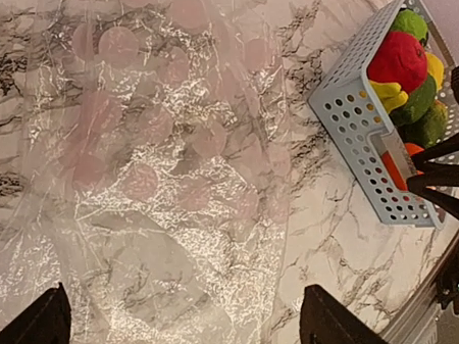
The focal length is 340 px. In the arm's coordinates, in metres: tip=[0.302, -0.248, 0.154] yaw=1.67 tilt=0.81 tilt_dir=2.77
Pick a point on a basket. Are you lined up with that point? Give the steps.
Basket: at (345, 103)
Going straight down, the gripper lands at: (91, 258)
Error right in the image ≈ 0.222 m
Error up in the image ≈ 0.130 m
Image right, in the arm's axes = (cos(yaw), sin(yaw)) = (cos(1.67), sin(1.67)) = (-0.099, 0.995)
Image up, in the arm's axes = (-sin(yaw), cos(yaw)) = (-0.995, -0.099)
Move = error right · image right + error up · image up = 0.222 · (-0.099, 0.995) + 0.130 · (-0.995, -0.099) = (-0.151, 0.208) m
Target = tip + move = (0.302, -0.248) + (-0.151, 0.208) = (0.151, -0.040) m
Length of the move = √((-0.151)² + 0.208²) = 0.257 m
Lined up (within 0.02 m)? 0.257 ≥ 0.02, so no
